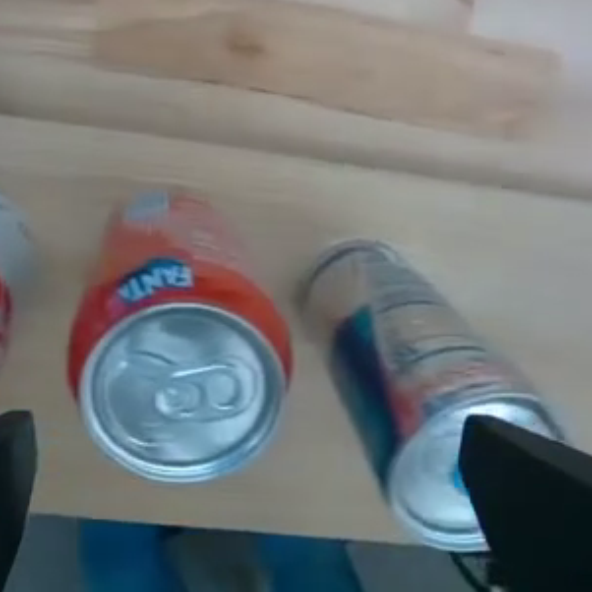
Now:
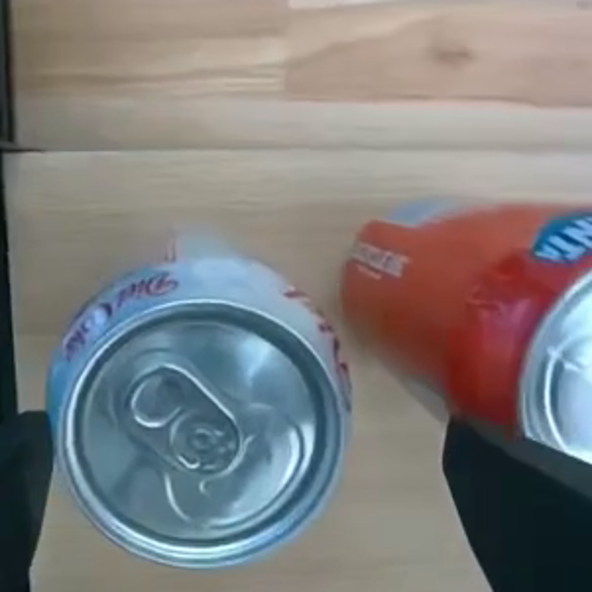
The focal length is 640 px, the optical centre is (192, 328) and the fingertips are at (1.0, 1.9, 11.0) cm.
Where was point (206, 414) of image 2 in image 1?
out of view
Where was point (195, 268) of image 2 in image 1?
out of view
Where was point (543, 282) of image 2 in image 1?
[110, 313]
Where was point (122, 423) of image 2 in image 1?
out of view
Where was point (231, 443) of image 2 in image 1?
out of view
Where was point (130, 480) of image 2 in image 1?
out of view
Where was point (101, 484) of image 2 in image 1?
out of view
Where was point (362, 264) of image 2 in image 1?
[102, 241]
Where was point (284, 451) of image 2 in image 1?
out of view
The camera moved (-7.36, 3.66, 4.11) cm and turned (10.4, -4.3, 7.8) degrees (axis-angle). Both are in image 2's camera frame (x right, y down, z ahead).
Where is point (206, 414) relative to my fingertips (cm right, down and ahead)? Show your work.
Match in image 1: out of view, so can't triangulate
Estimated depth ≈ 12.0 cm
Right of the camera = (x - centre x) · depth / focal length = (206 - 192) · 12.0 / 640 = 0.3 cm
Down from the camera = (y - centre y) · depth / focal length = (414 - 328) · 12.0 / 640 = 1.6 cm
Offset = (right, down, depth) - fingertips = (0.3, 1.6, 12.0) - (1.0, 1.9, 11.0) = (-0.7, -0.3, 1.0) cm
Would the fingertips close on that exact spot? maybe
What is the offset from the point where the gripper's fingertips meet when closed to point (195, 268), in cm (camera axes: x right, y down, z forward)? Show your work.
Match in image 1: out of view, so can't triangulate
Estimated depth ≈ 12.3 cm
Right of the camera = (x - centre x) · depth / focal length = (195 - 192) · 12.3 / 640 = 0.1 cm
Down from the camera = (y - centre y) · depth / focal length = (268 - 328) · 12.3 / 640 = -1.2 cm
Offset = (right, down, depth) - fingertips = (0.1, -1.2, 12.3) - (1.0, 1.9, 11.0) = (-0.9, -3.1, 1.3) cm
Would the fingertips close on that exact spot? no
